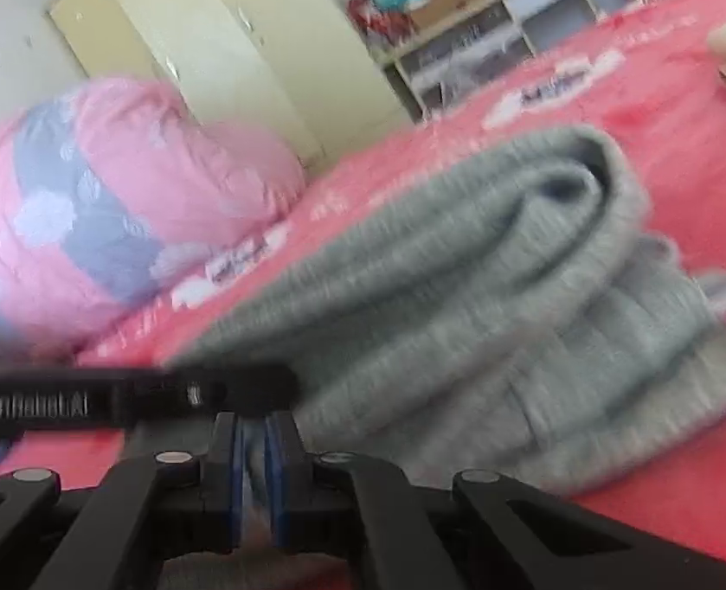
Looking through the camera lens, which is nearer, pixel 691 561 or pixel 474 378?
pixel 691 561

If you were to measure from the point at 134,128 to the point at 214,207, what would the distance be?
0.698ft

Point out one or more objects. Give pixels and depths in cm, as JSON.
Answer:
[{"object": "bundled pink duvet", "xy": [79, 212], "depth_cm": 105.9}]

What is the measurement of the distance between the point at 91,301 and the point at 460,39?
178.0 cm

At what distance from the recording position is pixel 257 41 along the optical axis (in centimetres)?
238.3

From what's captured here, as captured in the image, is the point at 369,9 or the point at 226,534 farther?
the point at 369,9

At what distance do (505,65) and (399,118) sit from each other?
0.46 meters

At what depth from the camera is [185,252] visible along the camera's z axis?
3.717 feet

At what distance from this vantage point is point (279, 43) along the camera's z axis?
7.804 feet

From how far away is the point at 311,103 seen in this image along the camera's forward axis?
2.44m

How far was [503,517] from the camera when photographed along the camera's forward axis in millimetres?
80

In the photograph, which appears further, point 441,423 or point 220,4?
point 220,4

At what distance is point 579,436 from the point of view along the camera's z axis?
179 mm

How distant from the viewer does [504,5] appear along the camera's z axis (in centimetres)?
223.1

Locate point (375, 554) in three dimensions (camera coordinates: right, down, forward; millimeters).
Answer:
(2, 30, 71)

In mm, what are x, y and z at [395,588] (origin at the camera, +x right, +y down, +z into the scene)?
(4, 31, 64)

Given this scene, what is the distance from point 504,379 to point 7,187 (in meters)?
1.13

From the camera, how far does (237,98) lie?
2.47 metres
